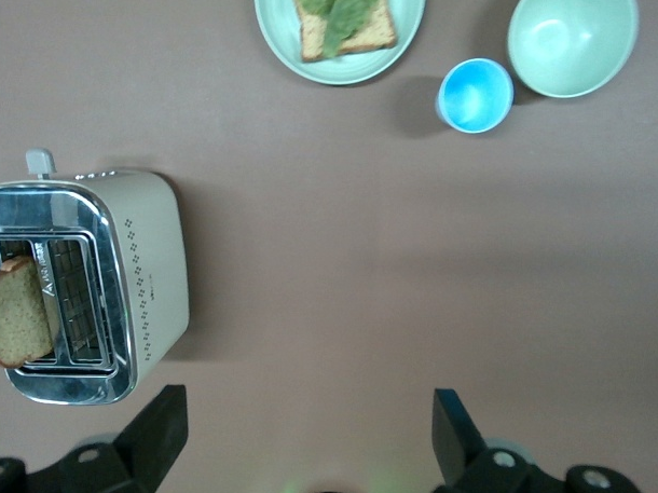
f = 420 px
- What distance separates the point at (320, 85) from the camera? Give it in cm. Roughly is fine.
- Looks like 54 centimetres.
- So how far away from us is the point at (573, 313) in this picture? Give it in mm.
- I'd say 590 millimetres.
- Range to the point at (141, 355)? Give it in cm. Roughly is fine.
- The camera is 49 centimetres from the point at (141, 355).
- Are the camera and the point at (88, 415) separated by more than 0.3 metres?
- Yes
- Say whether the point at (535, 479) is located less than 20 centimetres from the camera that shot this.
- Yes
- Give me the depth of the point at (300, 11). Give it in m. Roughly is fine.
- Close to 0.49 metres.
